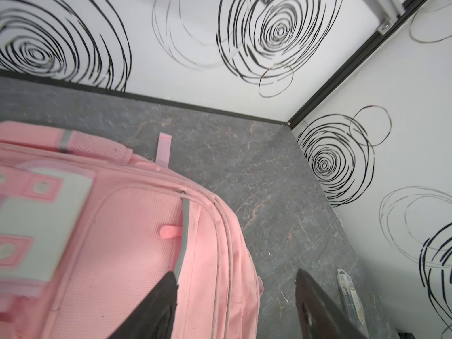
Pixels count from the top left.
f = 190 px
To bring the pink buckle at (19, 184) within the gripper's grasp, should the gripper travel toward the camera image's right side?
no
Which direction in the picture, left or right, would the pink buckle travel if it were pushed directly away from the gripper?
left
